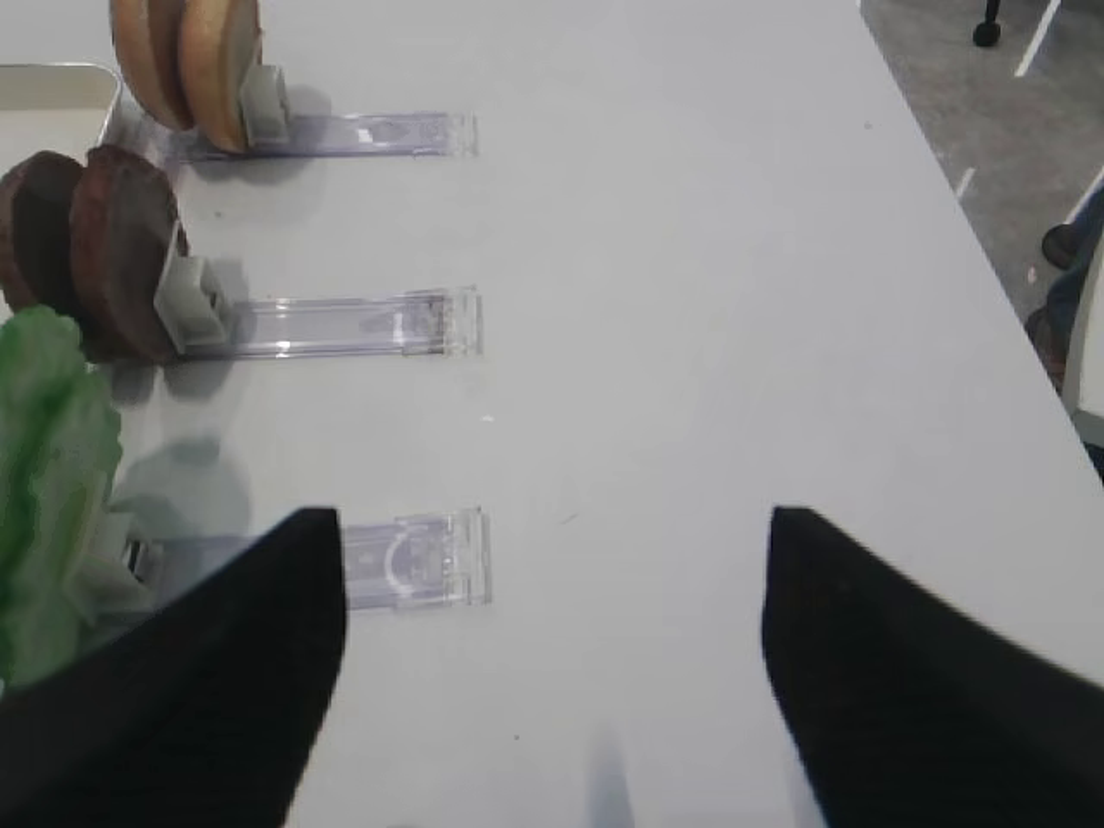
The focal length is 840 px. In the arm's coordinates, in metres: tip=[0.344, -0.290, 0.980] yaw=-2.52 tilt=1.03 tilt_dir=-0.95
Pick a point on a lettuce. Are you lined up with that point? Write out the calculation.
Lettuce: pixel (50, 475)
Going straight down, the gripper lands at: (545, 817)
Error right in the image ≈ -0.139 m
Error up in the image ≈ 0.069 m
Image right, in the arm's axes = (cos(yaw), sin(yaw)) = (cos(-2.52), sin(-2.52)) = (-0.813, -0.582)
Image up, in the arm's axes = (-sin(yaw), cos(yaw)) = (0.582, -0.813)
Move = error right × image right + error up × image up = -0.139 × (-0.813, -0.582) + 0.069 × (0.582, -0.813) = (0.153, 0.025) m
Goal = tip + move = (0.344, -0.290) + (0.153, 0.025) = (0.497, -0.265) m
Length of the move = √(0.153² + 0.025²) = 0.155 m
Lined up (within 0.02 m)? 0.155 ≥ 0.02, so no
